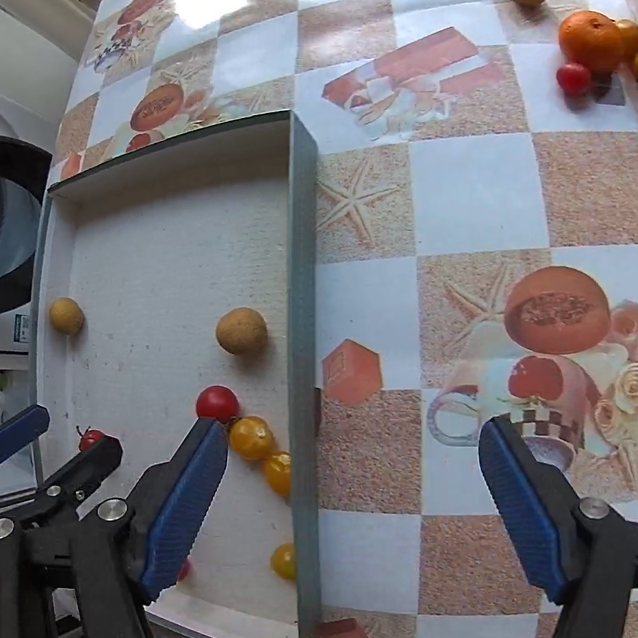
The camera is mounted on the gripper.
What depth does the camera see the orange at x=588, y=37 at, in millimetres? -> 158mm
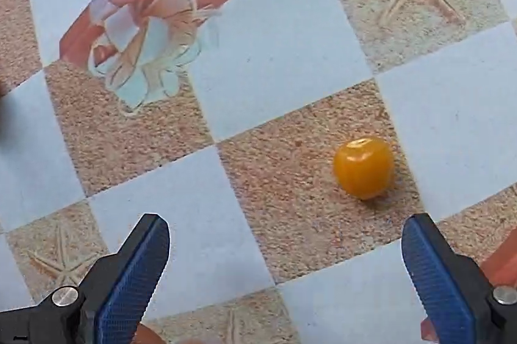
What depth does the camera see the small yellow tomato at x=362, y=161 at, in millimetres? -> 124mm
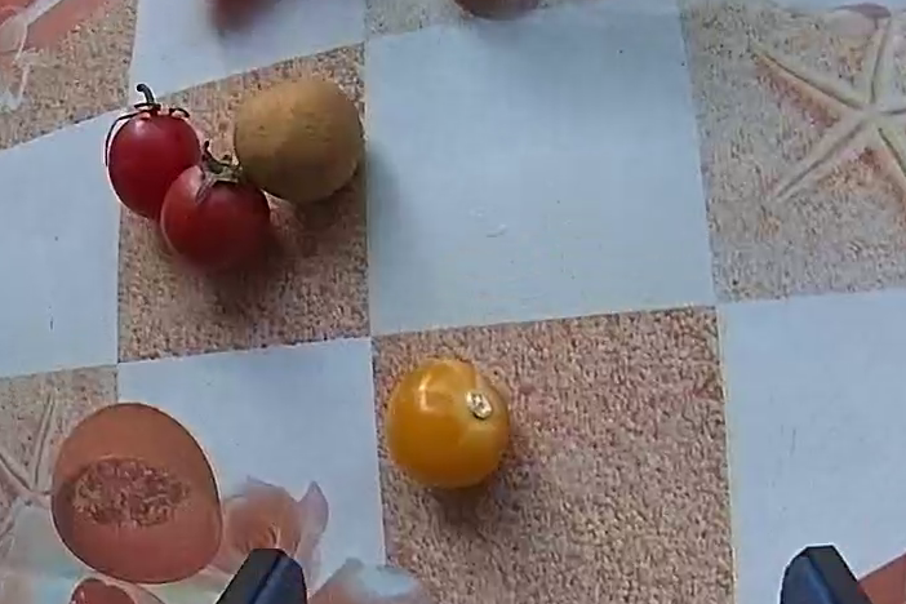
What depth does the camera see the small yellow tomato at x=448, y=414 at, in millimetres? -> 130mm
